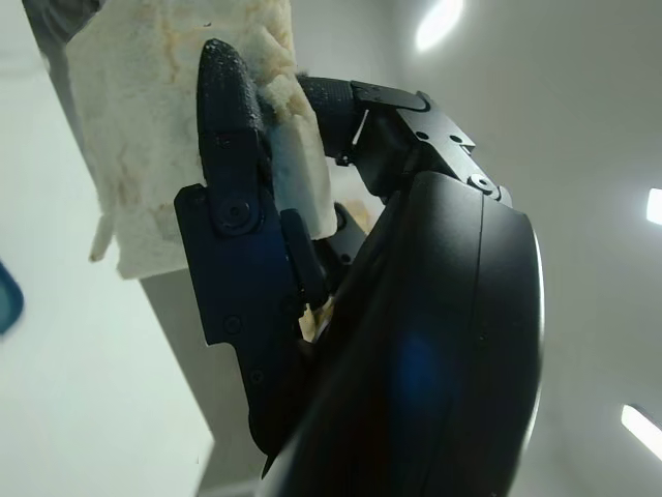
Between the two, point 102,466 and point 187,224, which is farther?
point 102,466

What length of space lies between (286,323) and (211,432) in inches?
28.98

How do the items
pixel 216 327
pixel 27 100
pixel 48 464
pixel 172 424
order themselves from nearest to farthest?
pixel 216 327 → pixel 48 464 → pixel 27 100 → pixel 172 424

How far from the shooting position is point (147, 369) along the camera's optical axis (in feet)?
1.71

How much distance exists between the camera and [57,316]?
383 mm

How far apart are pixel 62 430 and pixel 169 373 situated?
0.22 m

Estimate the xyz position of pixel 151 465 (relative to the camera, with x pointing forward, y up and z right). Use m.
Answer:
(0.473, -0.343, -0.259)

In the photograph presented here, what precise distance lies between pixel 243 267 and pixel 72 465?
46.3 cm

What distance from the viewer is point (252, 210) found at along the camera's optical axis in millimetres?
76

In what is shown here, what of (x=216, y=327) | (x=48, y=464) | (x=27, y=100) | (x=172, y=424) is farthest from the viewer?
(x=172, y=424)

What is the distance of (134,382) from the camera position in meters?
0.48

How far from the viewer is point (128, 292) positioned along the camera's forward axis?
1.711 ft

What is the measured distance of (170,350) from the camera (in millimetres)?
593

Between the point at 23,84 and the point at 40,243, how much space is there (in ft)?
0.74

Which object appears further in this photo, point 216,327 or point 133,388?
point 133,388

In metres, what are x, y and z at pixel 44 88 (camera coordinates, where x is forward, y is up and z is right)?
(0.450, 0.230, -0.408)

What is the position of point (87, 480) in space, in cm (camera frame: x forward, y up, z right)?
(36.4, -28.8, -28.1)

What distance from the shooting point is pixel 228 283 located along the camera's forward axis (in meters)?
0.07

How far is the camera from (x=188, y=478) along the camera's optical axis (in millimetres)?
550

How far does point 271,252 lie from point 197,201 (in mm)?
22

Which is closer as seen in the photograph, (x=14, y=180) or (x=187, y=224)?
(x=187, y=224)

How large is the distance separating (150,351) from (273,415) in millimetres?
565

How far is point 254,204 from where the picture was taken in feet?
0.25
